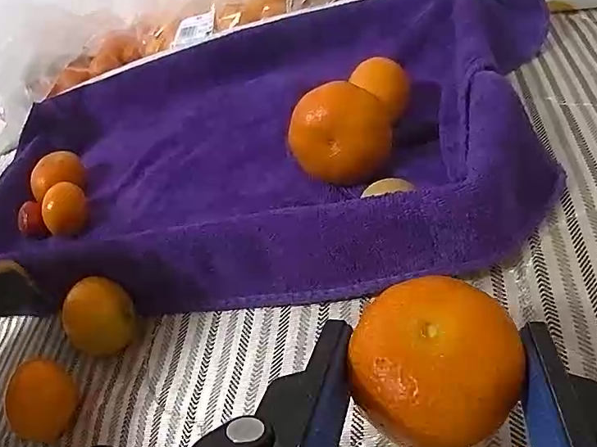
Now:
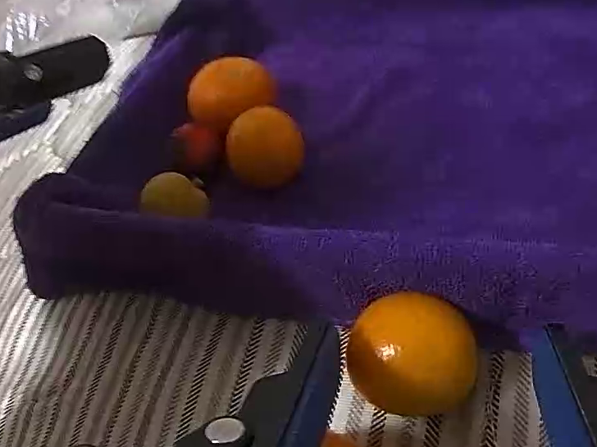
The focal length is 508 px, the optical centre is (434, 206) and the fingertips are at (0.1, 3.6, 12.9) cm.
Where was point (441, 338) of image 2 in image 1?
[105, 299]
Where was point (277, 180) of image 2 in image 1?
[76, 229]
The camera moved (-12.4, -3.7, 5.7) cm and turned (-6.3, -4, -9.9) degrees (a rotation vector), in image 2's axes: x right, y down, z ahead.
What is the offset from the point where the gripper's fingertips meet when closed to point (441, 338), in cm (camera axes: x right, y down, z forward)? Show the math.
Same point in image 1: (105, 299)
Lens distortion: too large to triangulate
Estimated depth ≈ 12.0 cm
Right of the camera = (x - centre x) · depth / focal length = (441 - 434) · 12.0 / 508 = 0.2 cm
Down from the camera = (y - centre y) · depth / focal length = (338 - 206) · 12.0 / 508 = 3.1 cm
Offset = (right, down, depth) - fingertips = (0.2, 3.1, 12.0) - (0.1, 3.6, 12.9) = (0.1, -0.5, -0.9) cm
If I closed now, would that point be between the fingertips? yes
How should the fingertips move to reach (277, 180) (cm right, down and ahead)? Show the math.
Same point in image 1: (76, 229)
Lens distortion: too large to triangulate
Estimated depth ≈ 18.8 cm
Right of the camera ≈ -6.0 cm
Down from the camera ≈ -1.0 cm
Offset = (right, down, depth) - fingertips = (-6.0, -1.0, 18.8) - (0.1, 3.6, 12.9) = (-6.1, -4.6, 5.9) cm
If I closed now, would that point be between the fingertips? no
